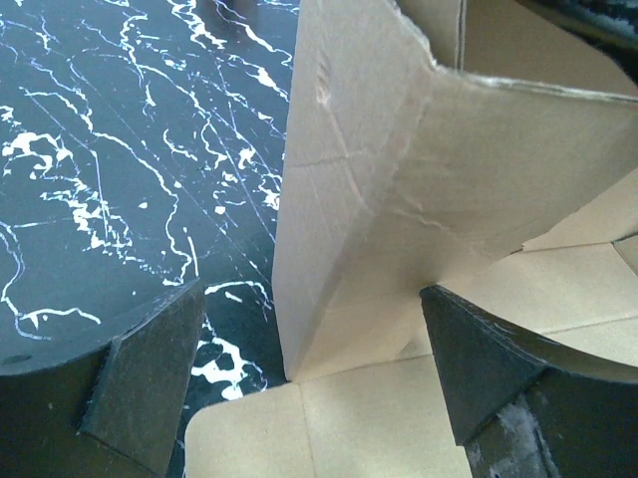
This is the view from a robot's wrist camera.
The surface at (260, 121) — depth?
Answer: 31.1 cm
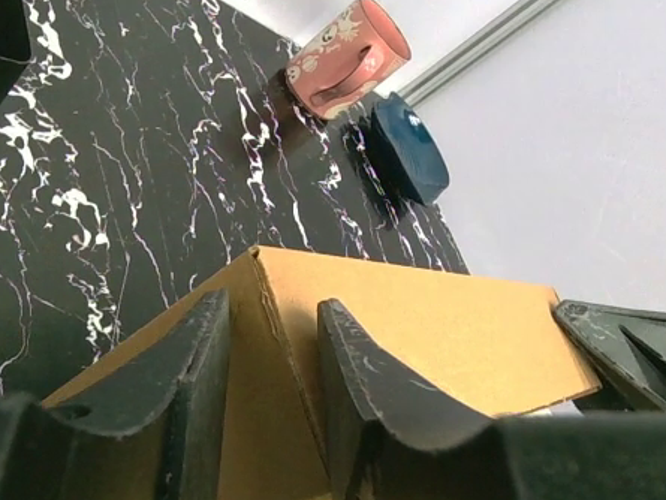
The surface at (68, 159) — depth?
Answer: 35.1 cm
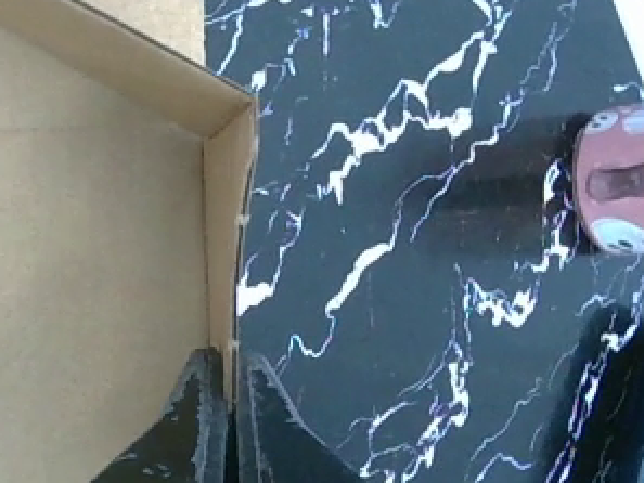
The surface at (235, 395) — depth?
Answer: 11.9 cm
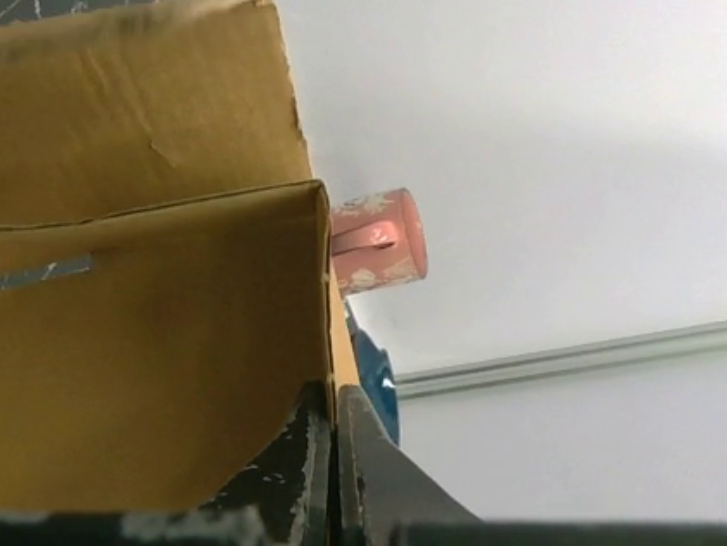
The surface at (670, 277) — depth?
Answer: 78.1 cm
